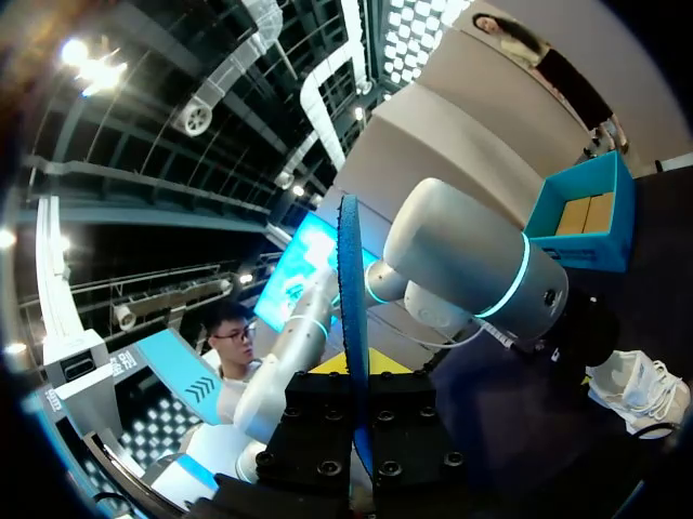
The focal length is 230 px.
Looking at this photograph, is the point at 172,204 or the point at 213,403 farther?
the point at 172,204

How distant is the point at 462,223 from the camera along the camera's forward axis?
162 mm

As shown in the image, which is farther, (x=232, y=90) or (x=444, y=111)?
(x=232, y=90)

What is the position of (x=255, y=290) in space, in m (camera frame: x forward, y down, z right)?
(9.167, 1.059, -4.654)

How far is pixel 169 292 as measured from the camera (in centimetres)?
559.7

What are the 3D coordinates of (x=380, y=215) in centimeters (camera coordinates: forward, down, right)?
(188.2, -42.4, 15.9)

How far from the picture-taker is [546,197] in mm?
590

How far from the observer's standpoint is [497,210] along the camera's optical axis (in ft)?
4.96

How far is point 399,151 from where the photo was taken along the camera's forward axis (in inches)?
61.67

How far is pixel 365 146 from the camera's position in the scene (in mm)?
1628

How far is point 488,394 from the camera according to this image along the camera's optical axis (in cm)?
51.3

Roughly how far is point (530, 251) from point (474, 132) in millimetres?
2023

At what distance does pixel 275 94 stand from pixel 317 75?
5.381 ft

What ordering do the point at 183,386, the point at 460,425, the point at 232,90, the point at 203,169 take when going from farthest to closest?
the point at 203,169
the point at 232,90
the point at 183,386
the point at 460,425

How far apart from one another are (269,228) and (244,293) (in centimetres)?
307.8

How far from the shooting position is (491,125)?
160.0 centimetres

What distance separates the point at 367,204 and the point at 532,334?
1798mm
